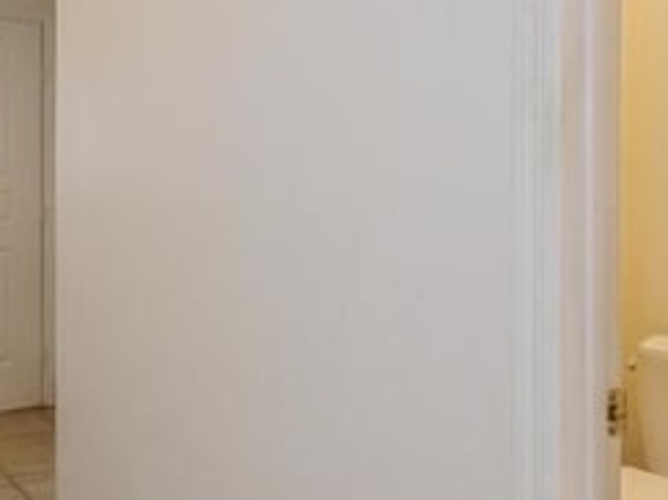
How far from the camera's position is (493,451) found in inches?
47.3

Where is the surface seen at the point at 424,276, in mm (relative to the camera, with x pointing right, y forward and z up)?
(124, 1289, -34)

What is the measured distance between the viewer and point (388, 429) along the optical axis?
1.37m

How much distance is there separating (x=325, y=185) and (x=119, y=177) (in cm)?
85

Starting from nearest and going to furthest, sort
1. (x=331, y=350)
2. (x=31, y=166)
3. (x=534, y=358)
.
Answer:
(x=534, y=358) → (x=331, y=350) → (x=31, y=166)

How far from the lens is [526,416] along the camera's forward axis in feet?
3.79

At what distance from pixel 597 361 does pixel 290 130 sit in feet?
2.11

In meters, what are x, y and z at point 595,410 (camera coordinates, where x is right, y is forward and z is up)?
(0.32, 1.17, -0.20)

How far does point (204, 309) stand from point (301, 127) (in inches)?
18.9

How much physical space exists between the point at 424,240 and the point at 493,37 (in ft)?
0.97

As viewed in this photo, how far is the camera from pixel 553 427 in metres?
1.14

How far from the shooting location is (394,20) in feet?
4.30

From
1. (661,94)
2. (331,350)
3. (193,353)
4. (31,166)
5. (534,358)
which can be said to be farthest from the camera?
(31,166)

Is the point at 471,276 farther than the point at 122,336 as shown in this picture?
No

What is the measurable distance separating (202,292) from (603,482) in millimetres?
893

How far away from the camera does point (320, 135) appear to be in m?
1.47

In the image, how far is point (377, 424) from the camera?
4.55 ft

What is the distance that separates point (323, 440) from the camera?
1.50 m

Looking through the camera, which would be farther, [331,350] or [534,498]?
[331,350]

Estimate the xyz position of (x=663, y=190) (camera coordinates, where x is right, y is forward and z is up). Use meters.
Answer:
(0.90, 2.55, 0.17)

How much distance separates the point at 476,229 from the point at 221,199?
0.67 meters

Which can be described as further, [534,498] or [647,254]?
[647,254]

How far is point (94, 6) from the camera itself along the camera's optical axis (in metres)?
2.24
